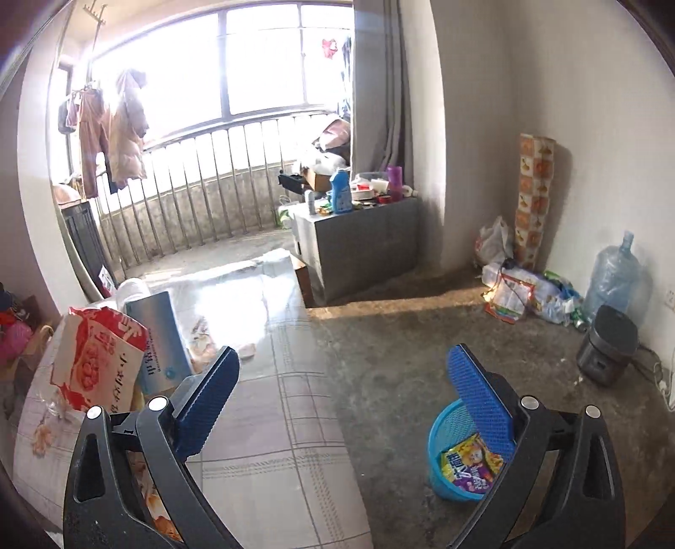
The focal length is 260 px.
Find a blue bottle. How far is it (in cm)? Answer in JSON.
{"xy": [341, 199], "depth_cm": 106.3}
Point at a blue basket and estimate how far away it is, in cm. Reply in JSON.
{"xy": [453, 425], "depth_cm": 50.8}
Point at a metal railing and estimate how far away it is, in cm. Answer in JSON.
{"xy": [209, 186], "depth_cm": 198.6}
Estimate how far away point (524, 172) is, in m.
1.006
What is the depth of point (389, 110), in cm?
121.2
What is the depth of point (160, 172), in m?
1.729
